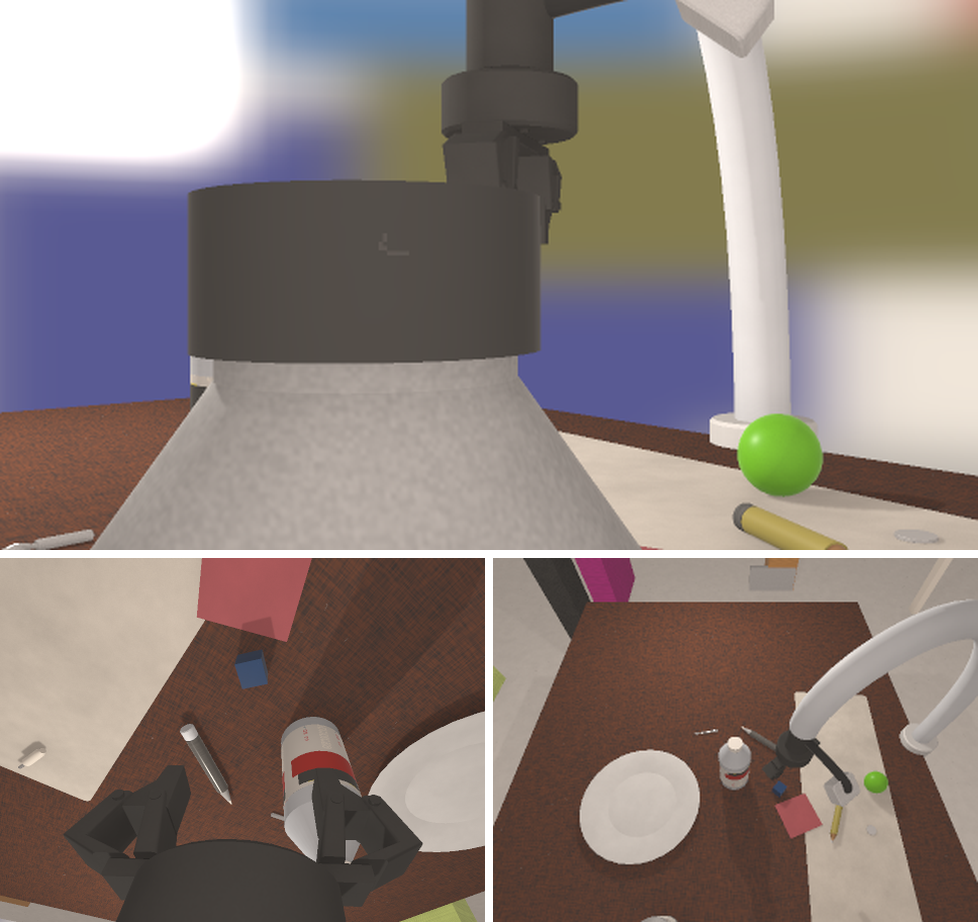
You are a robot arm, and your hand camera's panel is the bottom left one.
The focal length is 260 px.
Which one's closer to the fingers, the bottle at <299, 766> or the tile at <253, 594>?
The bottle.
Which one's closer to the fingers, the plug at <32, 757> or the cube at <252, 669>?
The cube.
